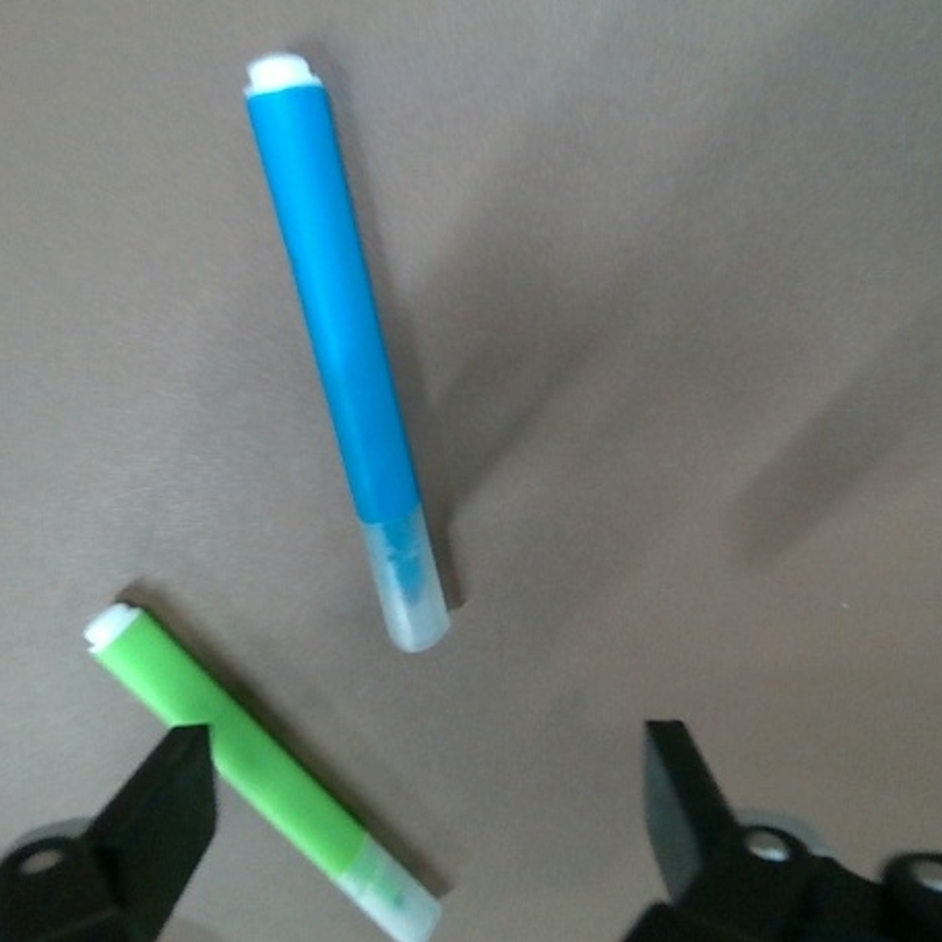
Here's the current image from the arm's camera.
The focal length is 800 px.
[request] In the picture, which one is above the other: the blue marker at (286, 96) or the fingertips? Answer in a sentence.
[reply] The blue marker at (286, 96) appears above the fingertips in the picture.
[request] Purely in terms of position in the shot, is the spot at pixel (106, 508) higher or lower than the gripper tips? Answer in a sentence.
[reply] In the shot, the spot at pixel (106, 508) appears higher than the gripper tips.
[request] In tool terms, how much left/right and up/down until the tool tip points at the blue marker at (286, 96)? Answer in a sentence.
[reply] Jog 2.6 centimeters to the left and 12.7 centimeters up.
